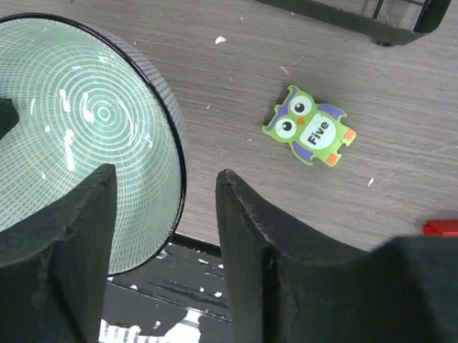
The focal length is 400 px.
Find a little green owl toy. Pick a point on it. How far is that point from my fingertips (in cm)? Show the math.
Where the fingertips would meet: at (165, 177), depth ≈ 14.9 cm
Little green owl toy: at (306, 127), depth ≈ 33.9 cm
Ahead = object depth - fingertip depth = 33.9 - 14.9 = 19.0 cm
Right of the fingertips ≈ 11.7 cm
Down from the fingertips ≈ -2.0 cm
Distance = √(ahead² + right² + down²) = √(19.0² + 11.7² + (-2.0)²) = 22.4 cm
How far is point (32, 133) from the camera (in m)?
0.193
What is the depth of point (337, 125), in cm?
33.4
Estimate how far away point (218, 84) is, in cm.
37.2
